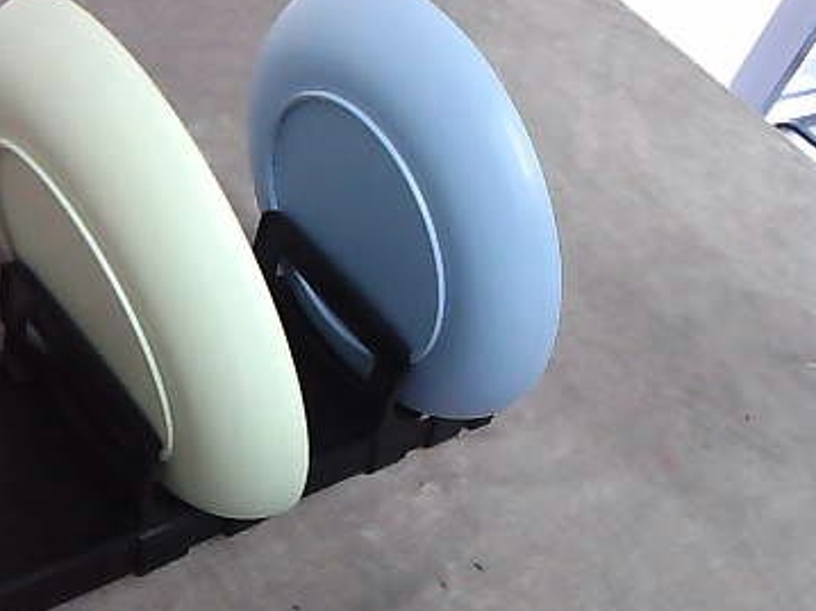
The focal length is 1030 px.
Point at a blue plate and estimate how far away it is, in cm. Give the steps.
Pixel: (389, 139)
Edge pixels: (286, 9), (542, 368)
Size in pixels = √((542 − 286)² + (368 − 9)²) = 441 px
Physical size ≈ 17.5 cm
Distance from the camera = focal length × physical size ÷ size in pixels = 1030 × 17.5 ÷ 441 = 40.9 cm
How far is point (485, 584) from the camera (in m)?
0.483
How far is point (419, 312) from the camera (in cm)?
42.3
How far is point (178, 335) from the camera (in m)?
0.306
